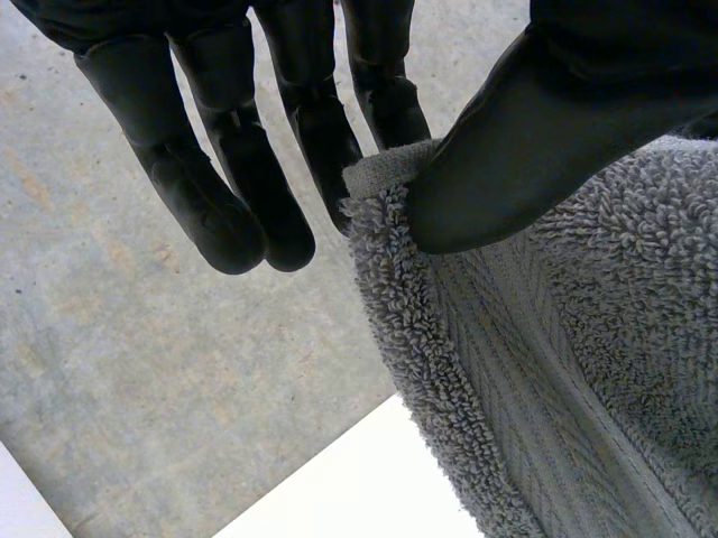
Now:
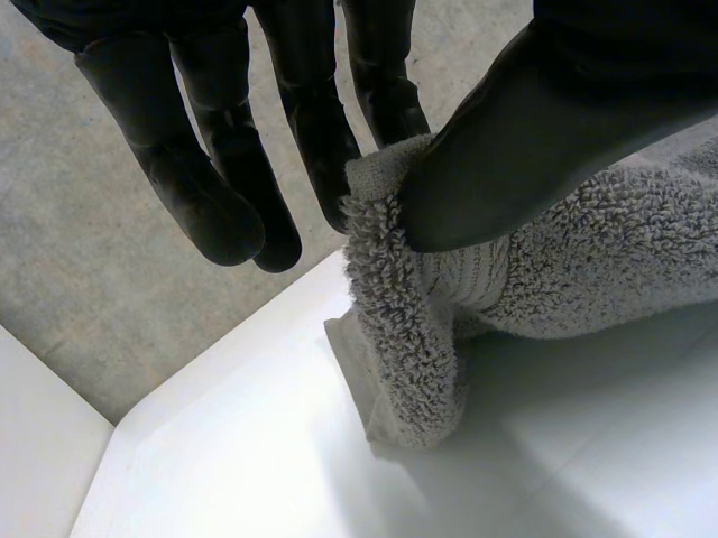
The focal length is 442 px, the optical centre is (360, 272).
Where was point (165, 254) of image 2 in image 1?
[201, 426]
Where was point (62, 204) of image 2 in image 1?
[118, 380]
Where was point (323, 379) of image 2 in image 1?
out of view
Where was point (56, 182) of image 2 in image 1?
[116, 361]
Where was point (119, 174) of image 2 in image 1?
[170, 353]
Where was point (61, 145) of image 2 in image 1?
[125, 329]
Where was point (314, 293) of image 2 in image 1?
[338, 471]
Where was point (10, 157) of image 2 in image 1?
[83, 340]
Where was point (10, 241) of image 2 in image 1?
[67, 414]
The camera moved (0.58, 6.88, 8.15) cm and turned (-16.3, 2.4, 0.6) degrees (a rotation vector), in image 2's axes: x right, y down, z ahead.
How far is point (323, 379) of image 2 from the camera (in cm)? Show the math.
Match in image 1: out of view, so can't triangulate
Depth: about 38.2 cm
